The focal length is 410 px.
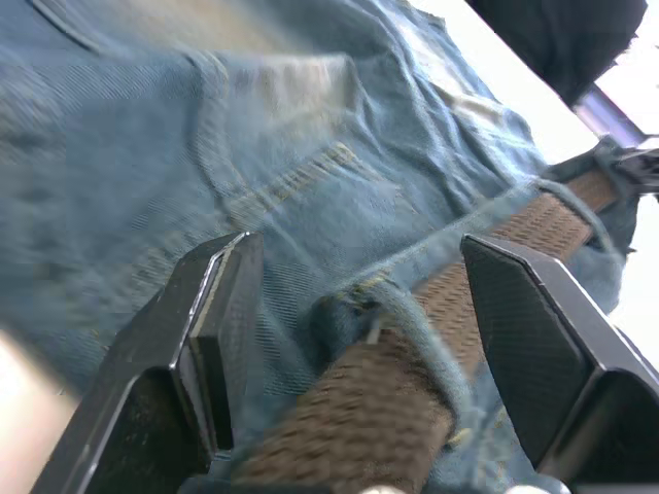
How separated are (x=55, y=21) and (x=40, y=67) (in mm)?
33

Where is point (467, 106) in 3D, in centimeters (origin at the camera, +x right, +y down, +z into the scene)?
(12.3, -12.2, 35.1)

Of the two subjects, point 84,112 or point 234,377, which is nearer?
point 234,377

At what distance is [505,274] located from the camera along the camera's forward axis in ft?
0.254

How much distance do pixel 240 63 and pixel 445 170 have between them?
0.137 m

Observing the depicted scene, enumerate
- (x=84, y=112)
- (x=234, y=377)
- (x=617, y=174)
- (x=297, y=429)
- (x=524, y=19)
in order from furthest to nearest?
(x=524, y=19)
(x=617, y=174)
(x=84, y=112)
(x=297, y=429)
(x=234, y=377)

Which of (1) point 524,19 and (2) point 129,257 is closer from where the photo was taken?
(2) point 129,257

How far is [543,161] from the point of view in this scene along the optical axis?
14.71 inches

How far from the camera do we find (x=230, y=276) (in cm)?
7.1

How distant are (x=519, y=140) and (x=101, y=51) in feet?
1.132

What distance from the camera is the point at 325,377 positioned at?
11.8 centimetres

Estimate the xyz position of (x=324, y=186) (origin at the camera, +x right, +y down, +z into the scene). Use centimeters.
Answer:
(-0.1, -2.8, 19.1)

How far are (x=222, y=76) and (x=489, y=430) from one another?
7.49 inches

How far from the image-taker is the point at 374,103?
255 millimetres

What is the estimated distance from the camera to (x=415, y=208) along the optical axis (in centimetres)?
22.1

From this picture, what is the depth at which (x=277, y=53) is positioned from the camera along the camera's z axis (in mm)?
234

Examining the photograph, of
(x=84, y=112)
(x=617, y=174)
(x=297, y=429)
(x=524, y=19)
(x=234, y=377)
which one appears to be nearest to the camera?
(x=234, y=377)

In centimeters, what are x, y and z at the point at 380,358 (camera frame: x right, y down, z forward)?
(1.6, 3.3, 11.8)

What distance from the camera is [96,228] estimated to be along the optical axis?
0.122m

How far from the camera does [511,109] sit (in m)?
0.421

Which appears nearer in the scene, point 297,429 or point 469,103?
point 297,429

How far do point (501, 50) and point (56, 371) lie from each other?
0.669 metres

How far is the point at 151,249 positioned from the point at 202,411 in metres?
0.079
